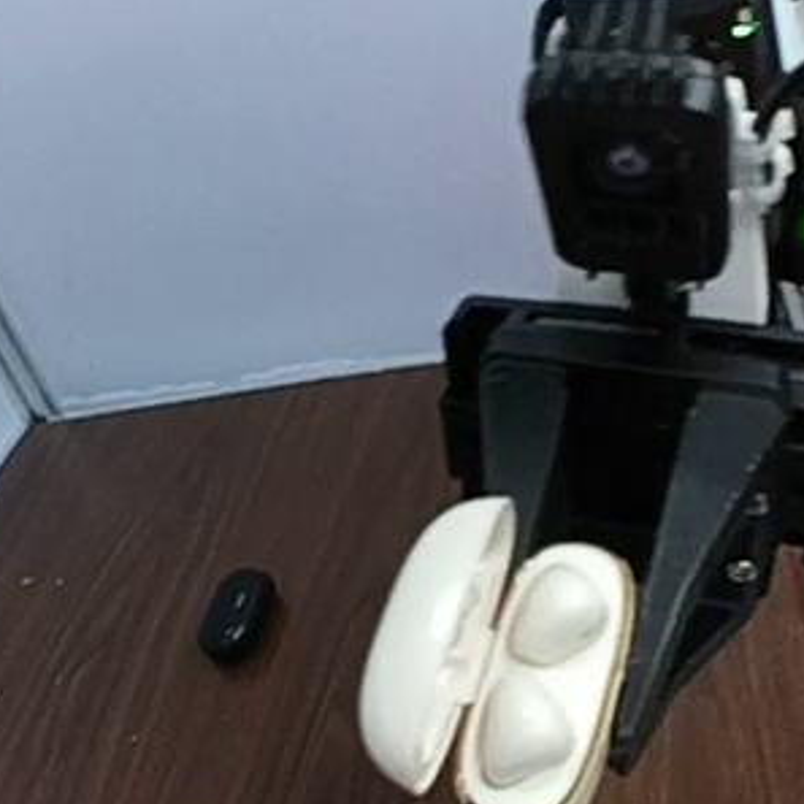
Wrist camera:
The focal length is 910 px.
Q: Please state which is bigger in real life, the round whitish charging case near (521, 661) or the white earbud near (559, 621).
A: round whitish charging case
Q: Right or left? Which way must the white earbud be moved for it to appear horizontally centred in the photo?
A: left
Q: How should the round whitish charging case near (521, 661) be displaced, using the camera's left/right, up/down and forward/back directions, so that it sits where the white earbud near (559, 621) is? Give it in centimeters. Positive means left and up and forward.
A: (-0.6, +0.7, -0.1)
